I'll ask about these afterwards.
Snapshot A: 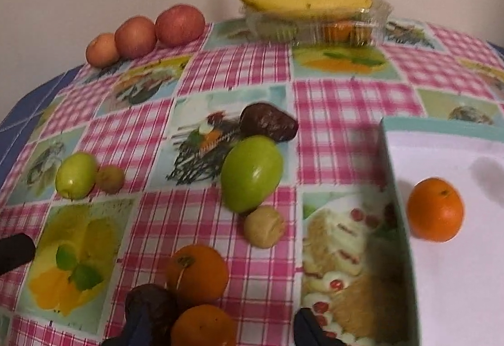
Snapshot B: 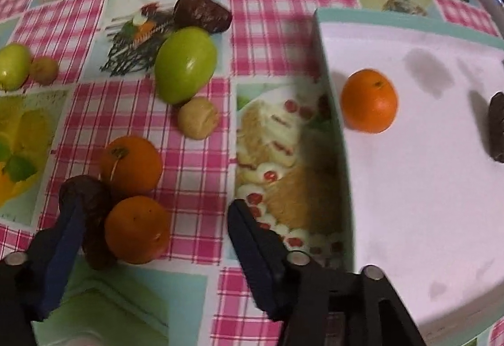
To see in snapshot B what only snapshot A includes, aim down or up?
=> up
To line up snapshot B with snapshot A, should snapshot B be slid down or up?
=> down
